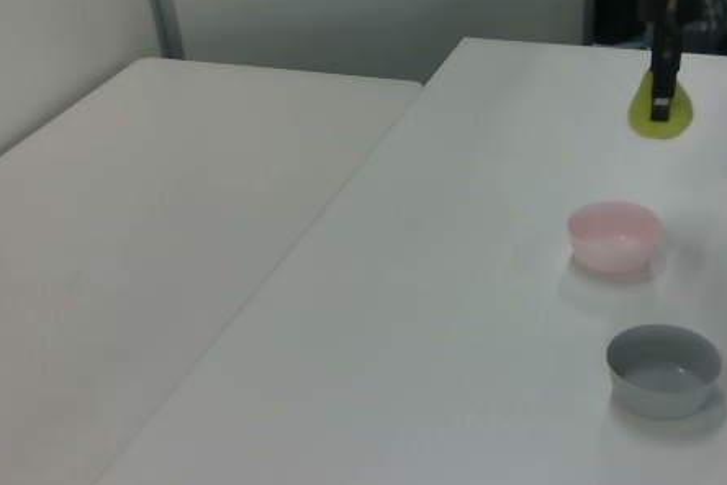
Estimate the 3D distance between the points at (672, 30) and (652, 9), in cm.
3.3
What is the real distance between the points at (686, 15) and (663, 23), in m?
0.026
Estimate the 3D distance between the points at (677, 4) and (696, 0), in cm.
2.5
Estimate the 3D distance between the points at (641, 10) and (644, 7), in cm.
0.8
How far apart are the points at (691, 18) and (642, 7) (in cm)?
5.7
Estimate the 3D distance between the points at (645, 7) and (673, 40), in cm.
4.9
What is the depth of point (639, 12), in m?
1.157
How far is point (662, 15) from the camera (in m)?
1.132
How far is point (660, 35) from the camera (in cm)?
114.8
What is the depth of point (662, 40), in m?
1.150
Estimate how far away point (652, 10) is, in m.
1.135
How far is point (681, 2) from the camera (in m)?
1.118
